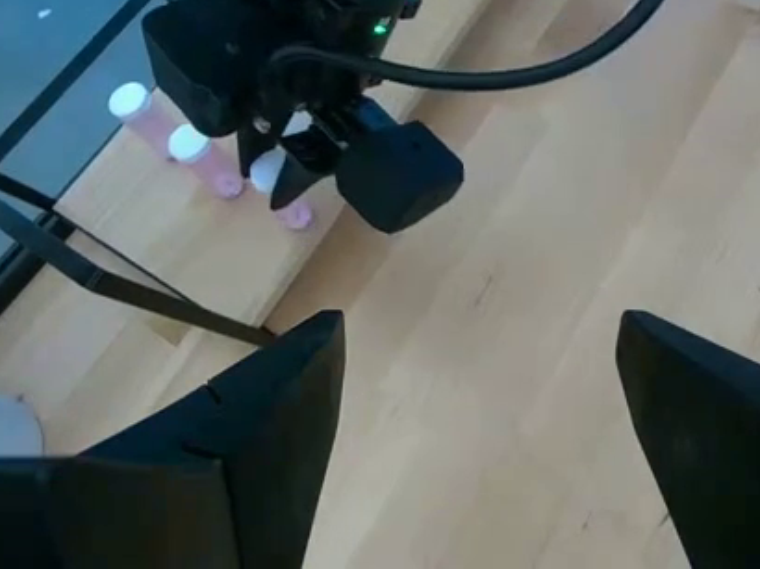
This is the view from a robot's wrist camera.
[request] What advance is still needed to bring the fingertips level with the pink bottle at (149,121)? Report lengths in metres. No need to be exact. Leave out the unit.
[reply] 0.32
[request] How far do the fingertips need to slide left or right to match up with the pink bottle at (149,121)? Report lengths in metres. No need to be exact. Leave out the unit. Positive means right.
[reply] -0.20
